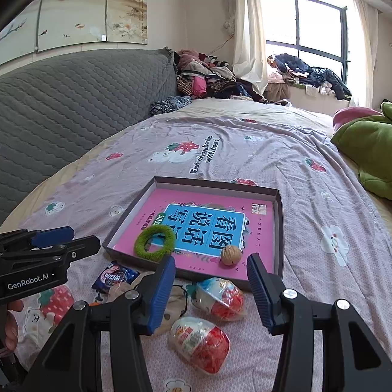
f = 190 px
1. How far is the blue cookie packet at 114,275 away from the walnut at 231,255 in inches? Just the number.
7.3
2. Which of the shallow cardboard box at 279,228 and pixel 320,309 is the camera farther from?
shallow cardboard box at 279,228
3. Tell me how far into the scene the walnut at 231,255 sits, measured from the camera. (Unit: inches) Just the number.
10.2
